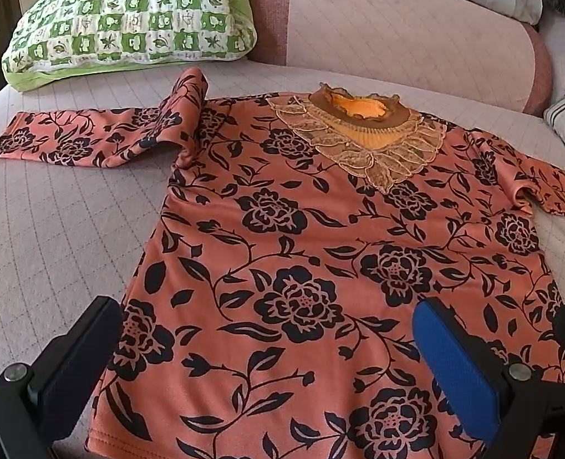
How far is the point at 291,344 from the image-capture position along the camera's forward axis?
267 millimetres

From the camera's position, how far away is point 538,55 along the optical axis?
2.077ft

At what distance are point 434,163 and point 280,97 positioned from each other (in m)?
0.263

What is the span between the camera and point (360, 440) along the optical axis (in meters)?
0.221

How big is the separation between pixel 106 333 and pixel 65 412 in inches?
1.27

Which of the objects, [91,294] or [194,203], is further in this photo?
[194,203]

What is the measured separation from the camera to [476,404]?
70 millimetres

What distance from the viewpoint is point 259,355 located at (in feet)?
0.849

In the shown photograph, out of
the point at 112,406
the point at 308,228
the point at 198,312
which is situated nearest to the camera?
the point at 112,406

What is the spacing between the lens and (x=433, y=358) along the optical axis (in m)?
0.098

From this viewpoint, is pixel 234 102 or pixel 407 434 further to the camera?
pixel 234 102

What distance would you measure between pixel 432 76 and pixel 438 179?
0.384 m

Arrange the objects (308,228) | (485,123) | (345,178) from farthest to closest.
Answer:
(485,123) > (345,178) > (308,228)

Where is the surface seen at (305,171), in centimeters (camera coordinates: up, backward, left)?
(7.2, -41.7, -2.8)

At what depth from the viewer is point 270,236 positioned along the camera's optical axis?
33.4 centimetres

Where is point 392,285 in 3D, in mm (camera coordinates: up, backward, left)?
(-53, -309, -103)

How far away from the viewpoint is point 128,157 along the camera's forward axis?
37.6 cm

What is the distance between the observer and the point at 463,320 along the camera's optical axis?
0.290 m

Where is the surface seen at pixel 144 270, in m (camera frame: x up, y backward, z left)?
(-0.038, -0.289, 0.123)

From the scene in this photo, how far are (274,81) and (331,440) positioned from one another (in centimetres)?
58.5

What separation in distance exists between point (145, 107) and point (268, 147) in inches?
9.10

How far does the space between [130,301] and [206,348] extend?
0.078 meters

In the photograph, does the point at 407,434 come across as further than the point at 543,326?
No
